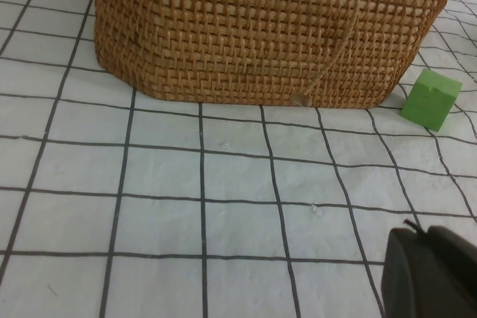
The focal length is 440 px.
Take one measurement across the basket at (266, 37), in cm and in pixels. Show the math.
True span ≈ 25.3 cm
Opposite edges: (94, 38), (423, 38)
Apparent span = 423 − 94 = 329 px
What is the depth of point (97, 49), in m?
0.334
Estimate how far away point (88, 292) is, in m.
0.210
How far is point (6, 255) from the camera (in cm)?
21.4
